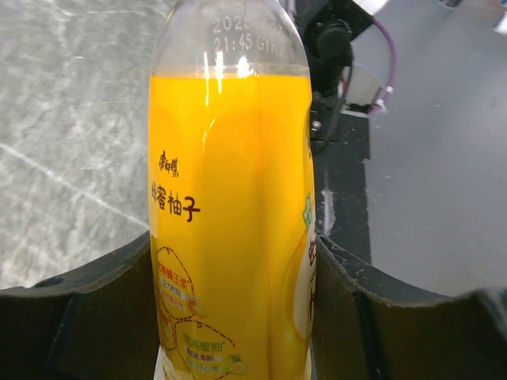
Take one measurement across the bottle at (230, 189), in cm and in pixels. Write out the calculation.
Real size ≈ 4.8 cm
Edges: (149, 191), (313, 188)
Size in the image = sqrt((313 - 149)^2 + (191 - 188)^2) = 164 px
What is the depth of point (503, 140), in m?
0.444
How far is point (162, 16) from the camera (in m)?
0.471
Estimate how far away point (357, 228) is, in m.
0.362
